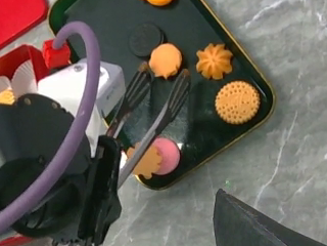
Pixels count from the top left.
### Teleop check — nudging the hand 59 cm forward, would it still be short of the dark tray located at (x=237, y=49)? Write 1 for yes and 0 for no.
0

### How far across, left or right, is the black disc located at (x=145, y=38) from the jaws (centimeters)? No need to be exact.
Roughly 5 cm to the right for the black disc located at (x=145, y=38).

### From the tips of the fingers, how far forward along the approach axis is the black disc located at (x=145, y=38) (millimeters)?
About 363 mm.

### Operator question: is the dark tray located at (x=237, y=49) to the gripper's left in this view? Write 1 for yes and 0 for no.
0

